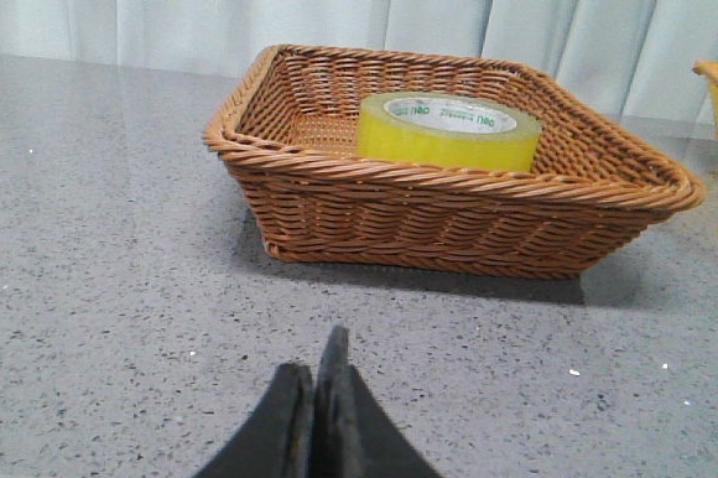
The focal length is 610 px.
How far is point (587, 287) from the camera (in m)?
0.330
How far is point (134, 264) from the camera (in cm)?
30.7
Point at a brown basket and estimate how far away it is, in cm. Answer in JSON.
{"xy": [328, 204], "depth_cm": 28.6}
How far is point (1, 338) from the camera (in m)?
0.245
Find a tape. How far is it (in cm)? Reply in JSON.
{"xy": [479, 139], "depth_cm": 33.2}
